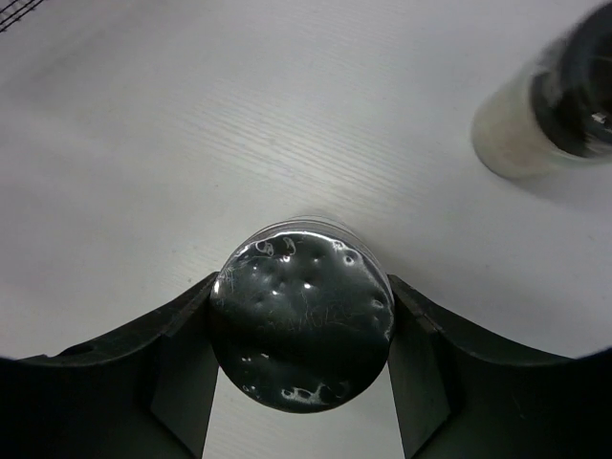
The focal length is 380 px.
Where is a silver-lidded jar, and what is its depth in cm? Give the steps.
Location: (300, 322)
Edge pixels: (235, 251), (369, 384)
Apparent size = sqrt((369 - 235)^2 + (384 - 251)^2) = 189 px
True size: about 5.7 cm
Distance = focal length * true size / apparent size = 380 * 5.7 / 189 = 11.5 cm
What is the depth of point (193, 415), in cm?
10.4
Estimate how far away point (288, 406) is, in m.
0.114
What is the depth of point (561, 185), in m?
0.247
